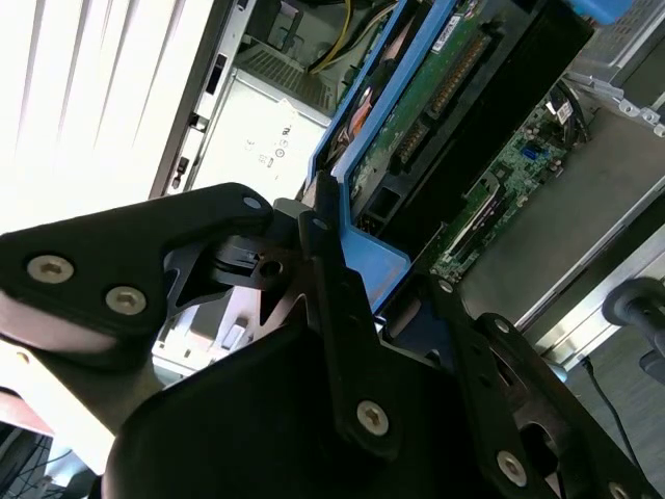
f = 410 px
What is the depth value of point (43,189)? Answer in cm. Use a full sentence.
In camera coordinates, point (43,189) has a depth of 49.8 cm.
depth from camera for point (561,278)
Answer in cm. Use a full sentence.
In camera coordinates, point (561,278) has a depth of 34.9 cm.
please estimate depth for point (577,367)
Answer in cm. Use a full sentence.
The camera is separated from point (577,367) by 63.9 cm.
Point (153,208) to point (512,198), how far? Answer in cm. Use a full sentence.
The distance of point (153,208) from point (512,198) is about 45.7 cm.
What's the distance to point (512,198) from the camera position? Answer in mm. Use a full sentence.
In this image, the depth of point (512,198) is roughly 470 mm.
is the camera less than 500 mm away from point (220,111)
yes
